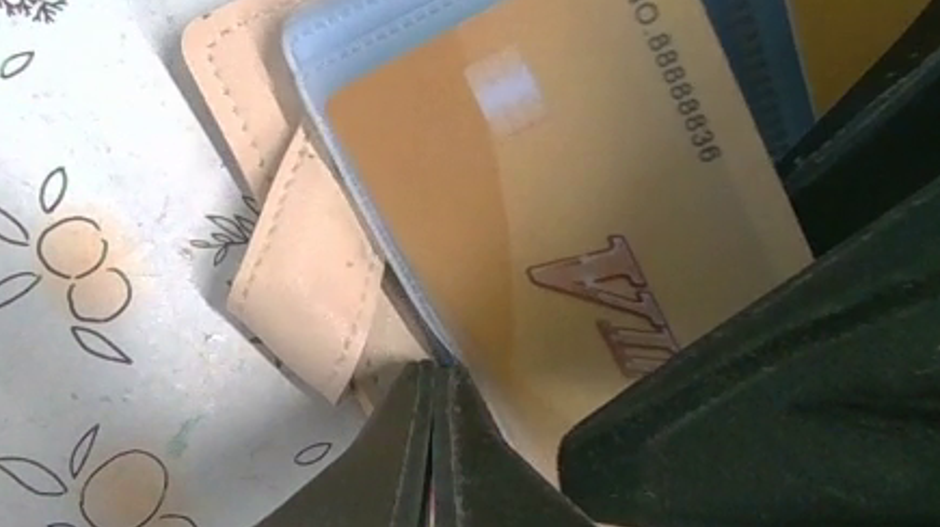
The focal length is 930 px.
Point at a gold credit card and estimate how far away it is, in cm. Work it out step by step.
Pixel: (549, 141)
Edge pixels: (417, 299), (750, 120)
Size in pixels = √((750 − 417)² + (299 − 120)²) = 378 px
Physical size ≈ 5.5 cm
Depth = focal length × physical size ÷ size in pixels = 930 × 5.5 ÷ 378 = 13.5 cm
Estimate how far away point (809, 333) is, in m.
0.100
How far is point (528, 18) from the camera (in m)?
0.130
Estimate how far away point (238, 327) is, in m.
0.145
